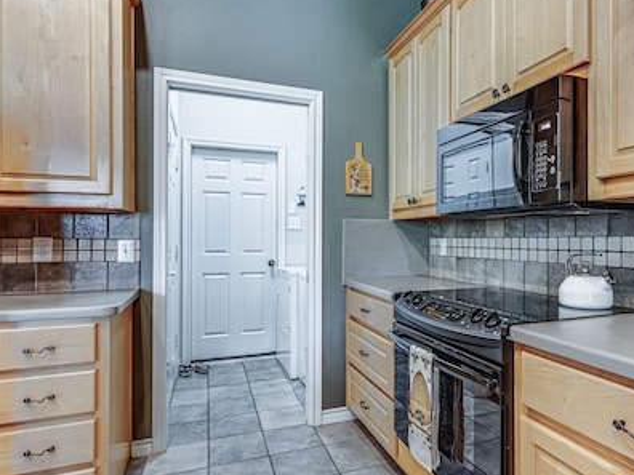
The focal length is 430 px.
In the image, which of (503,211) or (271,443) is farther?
(271,443)

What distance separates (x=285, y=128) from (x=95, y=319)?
2.83 m

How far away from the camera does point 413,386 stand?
175 centimetres

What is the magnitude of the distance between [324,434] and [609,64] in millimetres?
2314

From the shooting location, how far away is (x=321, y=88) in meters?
2.74

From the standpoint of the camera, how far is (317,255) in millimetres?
2721

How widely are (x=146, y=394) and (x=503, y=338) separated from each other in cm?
199

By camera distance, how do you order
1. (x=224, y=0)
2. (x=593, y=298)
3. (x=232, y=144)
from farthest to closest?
1. (x=232, y=144)
2. (x=224, y=0)
3. (x=593, y=298)

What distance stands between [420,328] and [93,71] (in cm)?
184

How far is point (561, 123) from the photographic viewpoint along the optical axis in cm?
134

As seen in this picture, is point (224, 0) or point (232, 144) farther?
point (232, 144)

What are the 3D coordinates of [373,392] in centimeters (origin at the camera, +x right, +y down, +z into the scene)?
(32, 84, 228)

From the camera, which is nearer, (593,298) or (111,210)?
(593,298)

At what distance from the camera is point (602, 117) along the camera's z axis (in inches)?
49.4

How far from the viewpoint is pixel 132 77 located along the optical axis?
2.38 metres

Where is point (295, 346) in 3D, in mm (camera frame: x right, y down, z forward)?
(-148, 876, 3462)

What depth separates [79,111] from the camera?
208cm

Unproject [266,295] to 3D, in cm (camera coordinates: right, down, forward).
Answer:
(-46, 57, 431)

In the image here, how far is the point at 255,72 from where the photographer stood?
2641mm

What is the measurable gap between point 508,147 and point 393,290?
2.92 ft

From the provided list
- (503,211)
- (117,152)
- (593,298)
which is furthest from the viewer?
(117,152)

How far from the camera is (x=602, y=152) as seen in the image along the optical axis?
125cm

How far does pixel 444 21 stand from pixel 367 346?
1.76 meters
